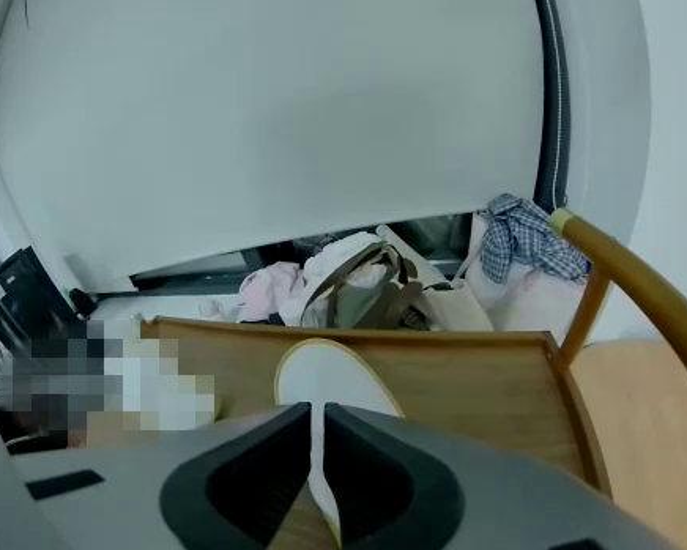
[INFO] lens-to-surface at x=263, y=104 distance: 49cm
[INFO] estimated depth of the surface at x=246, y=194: 63cm
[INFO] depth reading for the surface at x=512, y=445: 15cm
